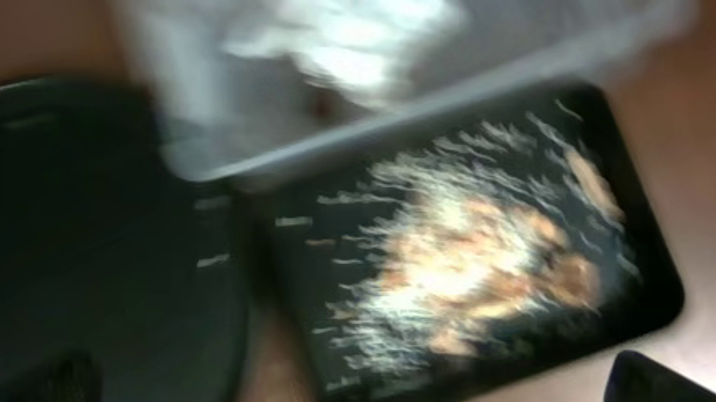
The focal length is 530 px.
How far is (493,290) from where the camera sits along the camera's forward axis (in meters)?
0.399

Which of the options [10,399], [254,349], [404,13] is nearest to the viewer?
[10,399]

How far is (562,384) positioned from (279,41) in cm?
32.6

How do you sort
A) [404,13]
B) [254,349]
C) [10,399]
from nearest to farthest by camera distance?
1. [10,399]
2. [404,13]
3. [254,349]

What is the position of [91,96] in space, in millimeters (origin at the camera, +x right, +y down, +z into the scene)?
(-220, -86, 429)

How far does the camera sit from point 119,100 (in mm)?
430

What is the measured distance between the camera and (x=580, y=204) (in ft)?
1.320

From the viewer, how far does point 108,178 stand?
0.431 meters

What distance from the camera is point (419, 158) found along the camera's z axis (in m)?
0.414

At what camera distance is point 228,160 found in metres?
0.394

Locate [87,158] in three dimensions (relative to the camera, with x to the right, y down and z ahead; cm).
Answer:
(-22.5, -3.5, 43.3)

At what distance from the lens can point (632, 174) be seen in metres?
0.368

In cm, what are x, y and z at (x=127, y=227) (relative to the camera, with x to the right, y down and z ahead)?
(-18.8, 2.1, 42.8)

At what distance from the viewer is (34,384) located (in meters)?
0.077

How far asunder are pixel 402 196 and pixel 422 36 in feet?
0.420

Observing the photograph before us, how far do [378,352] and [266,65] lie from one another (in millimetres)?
244

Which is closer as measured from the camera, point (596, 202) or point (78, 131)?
point (596, 202)

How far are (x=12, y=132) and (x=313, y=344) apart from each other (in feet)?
1.017

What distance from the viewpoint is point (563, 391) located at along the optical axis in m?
0.401

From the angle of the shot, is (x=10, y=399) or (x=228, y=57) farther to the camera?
(x=228, y=57)

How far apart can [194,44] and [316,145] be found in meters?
0.176

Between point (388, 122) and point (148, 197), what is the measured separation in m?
0.224
